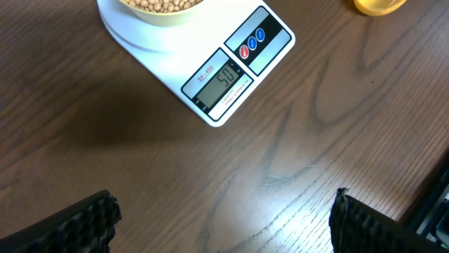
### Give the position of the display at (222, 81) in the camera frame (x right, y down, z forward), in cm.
(-0.5, -5.1, 26.2)

